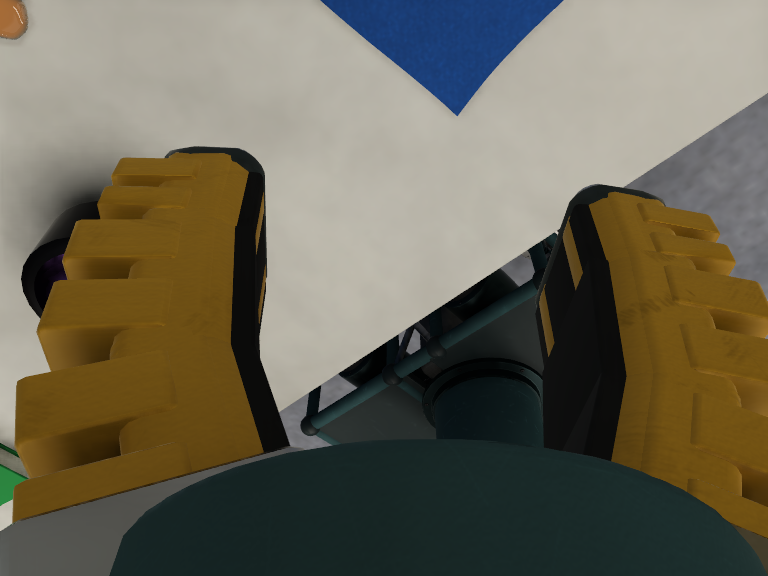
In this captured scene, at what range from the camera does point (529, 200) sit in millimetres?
318

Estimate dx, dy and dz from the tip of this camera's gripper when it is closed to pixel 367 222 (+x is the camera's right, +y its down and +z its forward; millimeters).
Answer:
(-14, -30, 210)

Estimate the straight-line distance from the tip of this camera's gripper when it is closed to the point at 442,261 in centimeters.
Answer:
22.9

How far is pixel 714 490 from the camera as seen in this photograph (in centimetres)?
6.6

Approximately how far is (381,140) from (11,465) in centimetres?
38.2

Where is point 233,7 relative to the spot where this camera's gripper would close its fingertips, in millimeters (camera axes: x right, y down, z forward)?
(-68, -113, 140)

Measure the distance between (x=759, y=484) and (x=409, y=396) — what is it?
0.921 m

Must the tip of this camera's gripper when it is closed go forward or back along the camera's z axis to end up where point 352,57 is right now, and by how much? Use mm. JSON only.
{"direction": "forward", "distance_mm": 153}

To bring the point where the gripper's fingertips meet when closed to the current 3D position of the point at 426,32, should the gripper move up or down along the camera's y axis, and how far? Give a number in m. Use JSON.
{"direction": "up", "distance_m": 0.104}

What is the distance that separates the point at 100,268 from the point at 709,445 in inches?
3.15

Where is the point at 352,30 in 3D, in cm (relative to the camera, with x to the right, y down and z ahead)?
(-1.3, -11.0, 26.4)

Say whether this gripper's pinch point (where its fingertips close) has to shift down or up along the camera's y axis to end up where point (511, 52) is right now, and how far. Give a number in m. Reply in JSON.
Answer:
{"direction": "up", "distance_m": 0.098}

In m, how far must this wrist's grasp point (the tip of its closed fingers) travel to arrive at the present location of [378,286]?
0.239

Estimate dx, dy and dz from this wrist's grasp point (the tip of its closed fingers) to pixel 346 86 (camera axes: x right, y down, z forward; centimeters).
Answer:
(-2.2, -8.7, 16.2)

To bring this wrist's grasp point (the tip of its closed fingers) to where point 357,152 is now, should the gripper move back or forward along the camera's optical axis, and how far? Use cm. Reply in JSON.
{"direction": "forward", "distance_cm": 18.3}

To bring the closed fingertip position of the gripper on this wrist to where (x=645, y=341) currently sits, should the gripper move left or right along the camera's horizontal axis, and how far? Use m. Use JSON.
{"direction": "right", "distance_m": 0.030}

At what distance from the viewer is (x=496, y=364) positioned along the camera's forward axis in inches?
35.66

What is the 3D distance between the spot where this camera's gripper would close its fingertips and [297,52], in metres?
0.186

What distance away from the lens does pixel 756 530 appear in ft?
0.206

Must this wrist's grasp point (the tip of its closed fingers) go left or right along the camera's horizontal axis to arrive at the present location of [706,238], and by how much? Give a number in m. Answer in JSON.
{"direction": "right", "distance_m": 0.051}
